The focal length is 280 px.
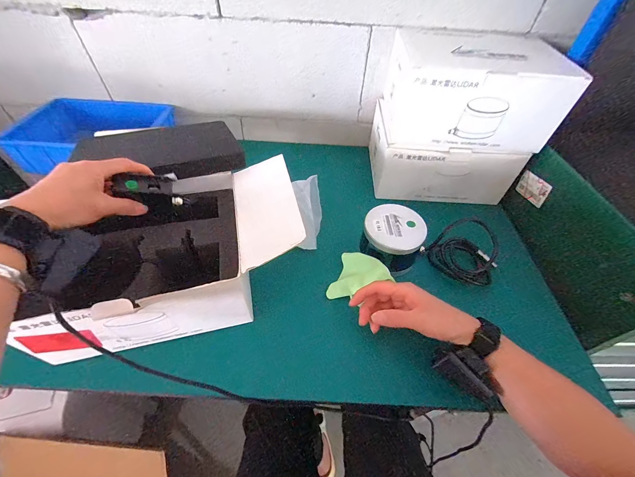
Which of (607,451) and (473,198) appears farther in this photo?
(473,198)

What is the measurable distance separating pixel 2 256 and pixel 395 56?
0.675m

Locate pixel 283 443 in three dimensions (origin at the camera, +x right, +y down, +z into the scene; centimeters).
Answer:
(-6.6, 39.9, 54.1)

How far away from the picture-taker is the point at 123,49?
0.589 metres

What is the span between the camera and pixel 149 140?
52.3cm

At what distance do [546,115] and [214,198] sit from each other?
54.5cm

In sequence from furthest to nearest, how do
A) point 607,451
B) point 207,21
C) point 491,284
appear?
point 207,21, point 491,284, point 607,451

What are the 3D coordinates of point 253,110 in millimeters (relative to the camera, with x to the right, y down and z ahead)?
(-157, -310, 675)

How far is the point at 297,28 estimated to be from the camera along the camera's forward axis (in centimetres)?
55.0

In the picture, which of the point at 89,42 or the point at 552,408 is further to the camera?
the point at 89,42

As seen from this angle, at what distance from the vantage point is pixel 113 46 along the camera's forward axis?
586 millimetres

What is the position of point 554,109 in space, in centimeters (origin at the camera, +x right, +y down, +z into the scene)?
(37.2, -20.3, 43.4)

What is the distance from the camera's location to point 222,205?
0.434 meters

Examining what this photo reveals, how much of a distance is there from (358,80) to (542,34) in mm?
350

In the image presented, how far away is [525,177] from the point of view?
1.764 feet

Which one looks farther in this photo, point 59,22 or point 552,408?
point 59,22

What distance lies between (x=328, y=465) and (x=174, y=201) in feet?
2.933

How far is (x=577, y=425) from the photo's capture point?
0.306 m

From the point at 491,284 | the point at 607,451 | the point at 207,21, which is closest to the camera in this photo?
the point at 607,451

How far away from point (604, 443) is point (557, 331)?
0.512 ft

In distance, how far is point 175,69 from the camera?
613mm

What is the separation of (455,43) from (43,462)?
4.064ft

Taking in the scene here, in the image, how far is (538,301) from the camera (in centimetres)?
44.1
